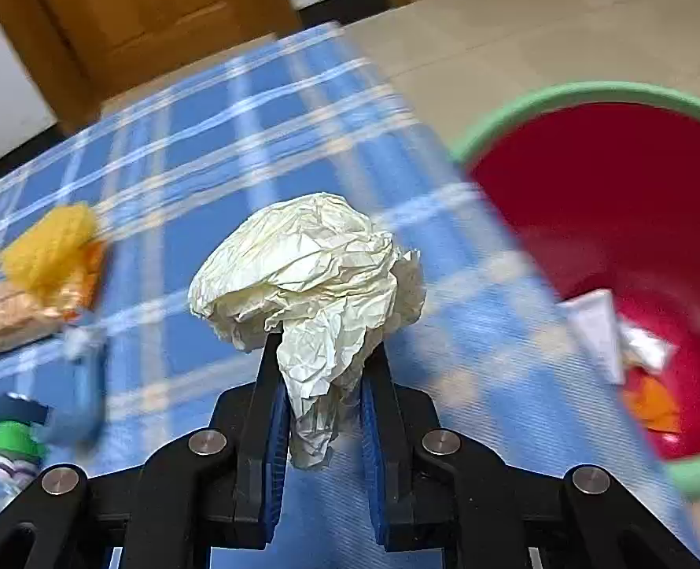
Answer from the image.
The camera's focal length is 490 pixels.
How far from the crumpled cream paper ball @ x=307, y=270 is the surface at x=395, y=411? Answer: 3.8 centimetres
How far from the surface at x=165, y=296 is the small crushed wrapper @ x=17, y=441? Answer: 10.2 centimetres
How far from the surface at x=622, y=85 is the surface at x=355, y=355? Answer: 26.8 centimetres
